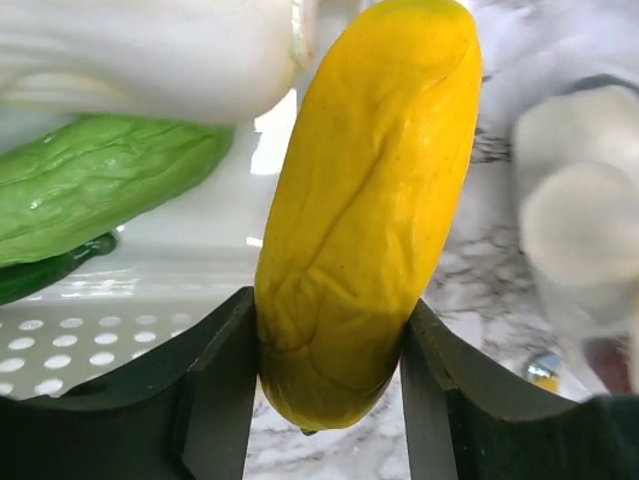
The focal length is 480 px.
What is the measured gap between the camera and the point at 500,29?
0.262 m

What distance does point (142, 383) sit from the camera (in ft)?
0.257

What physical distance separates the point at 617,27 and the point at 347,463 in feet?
1.076

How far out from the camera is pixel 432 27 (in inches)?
3.96

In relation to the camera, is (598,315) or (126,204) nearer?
(126,204)

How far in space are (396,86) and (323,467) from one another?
268mm

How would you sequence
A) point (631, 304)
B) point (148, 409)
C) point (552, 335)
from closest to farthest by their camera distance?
point (148, 409) → point (631, 304) → point (552, 335)

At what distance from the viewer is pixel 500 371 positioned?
3.27 inches

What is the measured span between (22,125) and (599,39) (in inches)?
12.55

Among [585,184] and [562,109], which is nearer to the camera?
[585,184]

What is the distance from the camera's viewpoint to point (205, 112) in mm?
170

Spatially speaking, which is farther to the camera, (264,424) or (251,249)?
(264,424)

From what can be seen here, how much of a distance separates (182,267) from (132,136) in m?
0.080

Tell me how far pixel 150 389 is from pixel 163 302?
0.176m

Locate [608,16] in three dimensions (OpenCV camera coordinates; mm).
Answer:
(179, -139, 282)

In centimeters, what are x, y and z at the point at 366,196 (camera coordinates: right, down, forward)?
(1.1, -1.0, 10.7)

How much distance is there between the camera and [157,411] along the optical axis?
0.069m

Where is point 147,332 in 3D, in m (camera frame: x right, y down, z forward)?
(-0.087, 0.047, 0.244)

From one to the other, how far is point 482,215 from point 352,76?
0.209 meters

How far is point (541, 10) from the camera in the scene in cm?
26.7

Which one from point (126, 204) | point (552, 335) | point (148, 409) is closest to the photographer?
point (148, 409)

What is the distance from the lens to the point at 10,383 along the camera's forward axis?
9.07 inches

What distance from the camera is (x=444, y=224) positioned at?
0.378 ft
